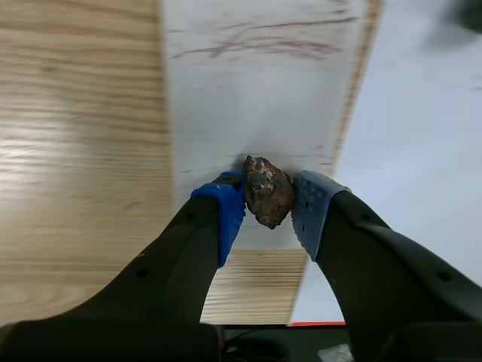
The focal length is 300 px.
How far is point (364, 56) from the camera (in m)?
0.103
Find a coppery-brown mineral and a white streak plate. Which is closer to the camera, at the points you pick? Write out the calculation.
Coppery-brown mineral: at (267, 194), depth ~ 12.5 cm
White streak plate: at (248, 113), depth ~ 10.0 cm
Comparison: 10.0 < 12.5
Closer: white streak plate
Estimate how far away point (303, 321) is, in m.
0.186
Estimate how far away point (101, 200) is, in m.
0.132
